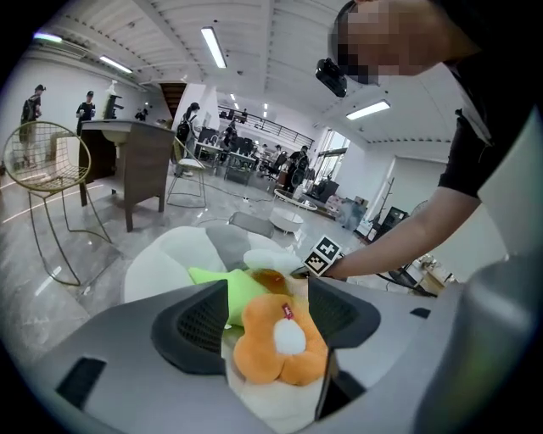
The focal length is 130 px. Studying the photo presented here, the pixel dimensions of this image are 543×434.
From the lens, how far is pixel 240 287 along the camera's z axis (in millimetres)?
403

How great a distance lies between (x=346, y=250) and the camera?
6.050 ft

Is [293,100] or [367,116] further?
[293,100]

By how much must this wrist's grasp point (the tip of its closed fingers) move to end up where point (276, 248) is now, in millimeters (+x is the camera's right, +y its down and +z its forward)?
(46, 155, 708)

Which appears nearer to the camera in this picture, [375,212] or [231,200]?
[231,200]

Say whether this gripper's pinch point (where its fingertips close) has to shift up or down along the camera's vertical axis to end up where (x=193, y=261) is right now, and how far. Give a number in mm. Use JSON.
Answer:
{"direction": "down", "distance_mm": 123}

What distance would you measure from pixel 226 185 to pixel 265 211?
1320 mm

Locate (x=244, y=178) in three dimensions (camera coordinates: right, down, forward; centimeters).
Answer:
(-67.9, -114.0, 364.0)

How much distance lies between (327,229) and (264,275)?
2.400 meters

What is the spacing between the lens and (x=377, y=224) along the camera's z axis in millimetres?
2573

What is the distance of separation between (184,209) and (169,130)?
79.9cm

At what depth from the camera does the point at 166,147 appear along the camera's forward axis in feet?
2.595

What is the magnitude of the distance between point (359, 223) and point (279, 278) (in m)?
3.770

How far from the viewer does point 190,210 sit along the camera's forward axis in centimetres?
127.3

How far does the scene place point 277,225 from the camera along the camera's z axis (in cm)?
159.5

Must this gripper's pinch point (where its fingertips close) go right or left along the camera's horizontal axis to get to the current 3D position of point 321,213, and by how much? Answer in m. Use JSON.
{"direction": "right", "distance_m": 1.591}

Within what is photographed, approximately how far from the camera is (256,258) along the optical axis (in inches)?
19.07

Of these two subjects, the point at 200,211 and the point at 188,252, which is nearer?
the point at 188,252

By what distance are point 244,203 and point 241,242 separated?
150.7 cm

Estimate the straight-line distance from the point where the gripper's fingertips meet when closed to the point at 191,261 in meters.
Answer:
0.467

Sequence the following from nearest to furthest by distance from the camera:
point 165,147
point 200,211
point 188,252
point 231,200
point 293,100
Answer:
point 188,252
point 165,147
point 200,211
point 231,200
point 293,100

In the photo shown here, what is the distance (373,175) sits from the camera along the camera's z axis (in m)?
3.119

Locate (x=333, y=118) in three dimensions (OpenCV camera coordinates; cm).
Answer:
(194.2, -295.3, 299.8)

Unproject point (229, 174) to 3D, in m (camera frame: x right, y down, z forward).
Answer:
(-1.117, -1.253, 3.538)

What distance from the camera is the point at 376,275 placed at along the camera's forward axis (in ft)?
4.493

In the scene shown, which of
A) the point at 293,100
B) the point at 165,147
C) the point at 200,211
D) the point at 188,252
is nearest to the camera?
the point at 188,252

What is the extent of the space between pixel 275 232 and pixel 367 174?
390.3cm
